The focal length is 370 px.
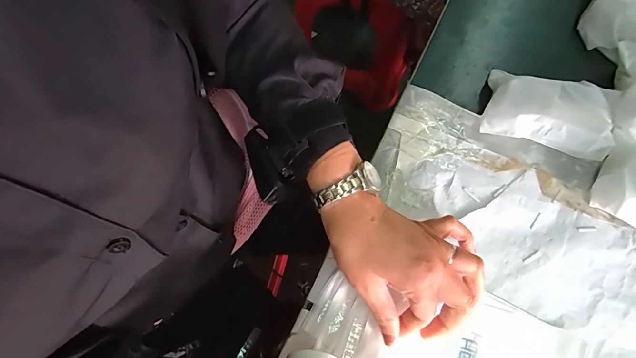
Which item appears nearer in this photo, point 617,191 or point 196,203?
point 196,203

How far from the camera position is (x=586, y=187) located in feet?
1.24

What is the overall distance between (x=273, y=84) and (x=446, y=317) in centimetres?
24.5

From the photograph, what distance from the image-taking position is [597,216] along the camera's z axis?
0.37m

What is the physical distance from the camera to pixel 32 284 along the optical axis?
0.16 meters

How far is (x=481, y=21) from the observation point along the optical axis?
442 mm

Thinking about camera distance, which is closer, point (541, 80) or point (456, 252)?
point (456, 252)

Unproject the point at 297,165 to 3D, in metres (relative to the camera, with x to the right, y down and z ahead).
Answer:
(-0.017, -0.011, 0.307)

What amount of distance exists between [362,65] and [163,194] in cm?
101.0

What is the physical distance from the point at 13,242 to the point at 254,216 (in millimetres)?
278

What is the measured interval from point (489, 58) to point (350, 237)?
0.29m

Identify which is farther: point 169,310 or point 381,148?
point 381,148

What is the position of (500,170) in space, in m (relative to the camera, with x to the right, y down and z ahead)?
(0.188, -0.009, 0.381)

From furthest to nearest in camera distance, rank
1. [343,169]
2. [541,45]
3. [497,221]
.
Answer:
[541,45]
[497,221]
[343,169]

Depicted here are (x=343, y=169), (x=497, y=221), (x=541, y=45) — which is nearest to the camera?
(x=343, y=169)

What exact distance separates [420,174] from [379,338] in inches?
6.43

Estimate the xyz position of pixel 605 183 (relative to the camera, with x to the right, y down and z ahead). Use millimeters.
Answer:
(280, 4, 359)

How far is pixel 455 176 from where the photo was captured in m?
0.38

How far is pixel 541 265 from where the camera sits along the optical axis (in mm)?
354

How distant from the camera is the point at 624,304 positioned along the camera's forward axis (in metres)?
0.35

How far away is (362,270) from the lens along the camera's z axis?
28.6 centimetres

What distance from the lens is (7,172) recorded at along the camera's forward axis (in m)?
0.15

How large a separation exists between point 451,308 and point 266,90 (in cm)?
23.9
